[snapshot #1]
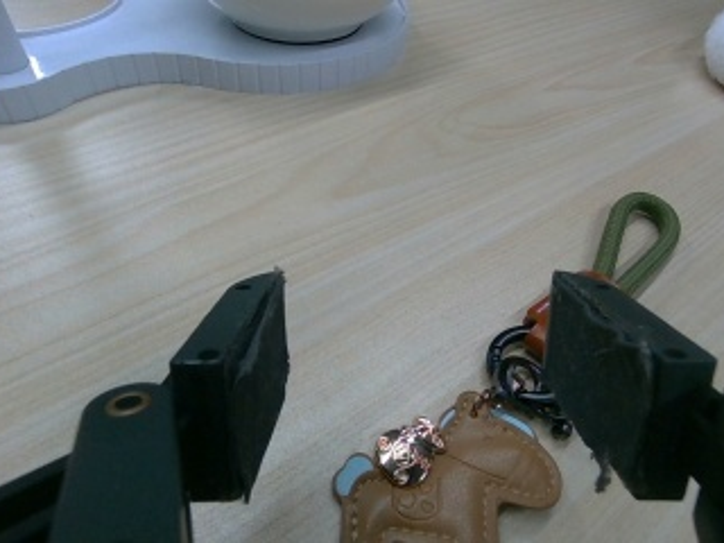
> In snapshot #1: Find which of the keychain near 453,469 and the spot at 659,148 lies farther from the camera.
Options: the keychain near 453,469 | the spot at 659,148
the spot at 659,148
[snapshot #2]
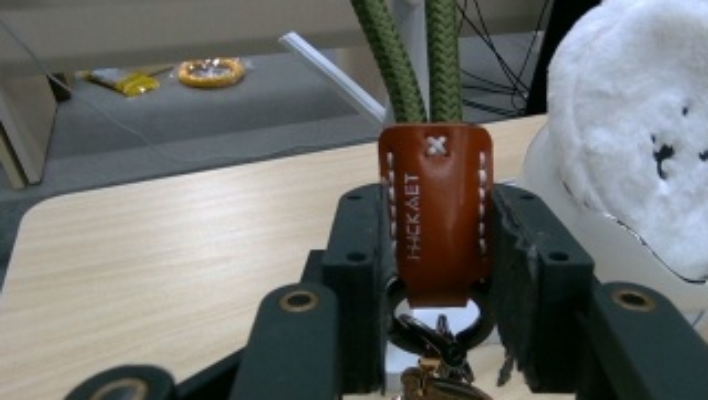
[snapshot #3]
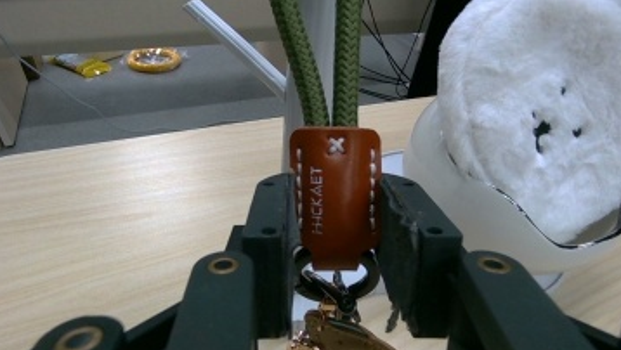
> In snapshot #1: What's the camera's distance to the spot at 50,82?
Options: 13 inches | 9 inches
9 inches
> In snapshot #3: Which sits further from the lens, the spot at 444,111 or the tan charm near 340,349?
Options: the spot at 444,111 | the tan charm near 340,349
the spot at 444,111
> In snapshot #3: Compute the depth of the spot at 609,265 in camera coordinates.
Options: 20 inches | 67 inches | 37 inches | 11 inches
11 inches
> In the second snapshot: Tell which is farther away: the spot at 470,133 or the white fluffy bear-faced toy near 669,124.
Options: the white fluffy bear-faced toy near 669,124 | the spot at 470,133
the white fluffy bear-faced toy near 669,124
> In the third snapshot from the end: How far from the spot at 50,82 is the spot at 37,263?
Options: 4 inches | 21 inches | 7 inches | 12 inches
4 inches
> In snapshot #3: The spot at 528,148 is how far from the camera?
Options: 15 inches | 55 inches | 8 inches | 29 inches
8 inches
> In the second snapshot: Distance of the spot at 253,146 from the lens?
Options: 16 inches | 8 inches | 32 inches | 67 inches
67 inches
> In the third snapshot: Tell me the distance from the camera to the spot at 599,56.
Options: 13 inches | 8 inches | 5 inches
8 inches
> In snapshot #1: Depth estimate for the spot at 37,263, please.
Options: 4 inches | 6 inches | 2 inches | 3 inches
6 inches
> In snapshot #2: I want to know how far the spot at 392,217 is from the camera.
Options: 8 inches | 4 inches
4 inches
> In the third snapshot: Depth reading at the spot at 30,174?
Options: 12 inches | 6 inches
12 inches
